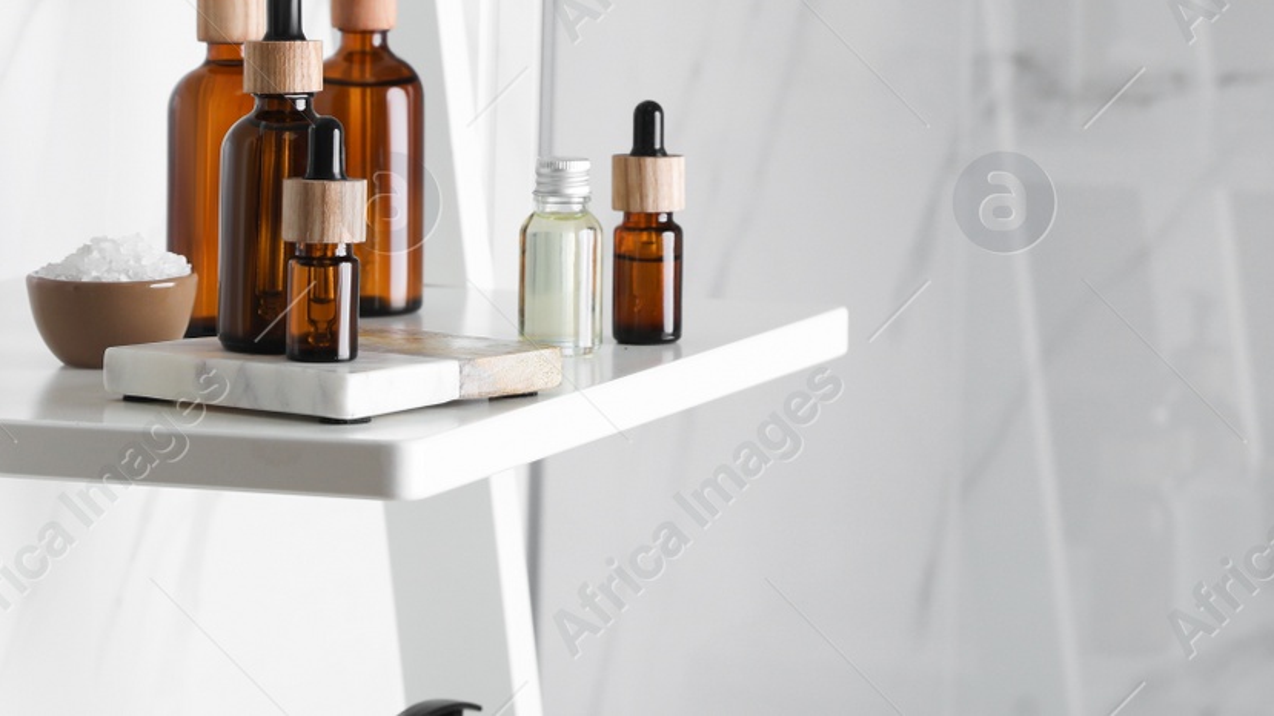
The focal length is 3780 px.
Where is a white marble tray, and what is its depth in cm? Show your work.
Location: (337, 383)
Edges: (102, 378), (558, 367)
Span in the image = √((558 - 102)² + (378 - 367)²) = 456 px
Real span ≈ 17.1 cm
Distance from the camera = focal length × real span / span in the image = 3780 × 17.1 / 456 = 141.8 cm
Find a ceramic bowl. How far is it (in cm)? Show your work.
Location: (108, 317)
Edges: (33, 321), (192, 306)
Span in the image = √((192 - 33)² + (321 - 306)²) = 160 px
Real span ≈ 6.3 cm
Distance from the camera = focal length × real span / span in the image = 3780 × 6.3 / 160 = 148.8 cm
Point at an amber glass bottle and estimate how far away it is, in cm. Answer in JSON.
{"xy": [378, 132], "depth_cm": 157.6}
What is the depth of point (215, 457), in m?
1.382
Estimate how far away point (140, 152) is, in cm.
180.2
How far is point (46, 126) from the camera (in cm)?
173.2
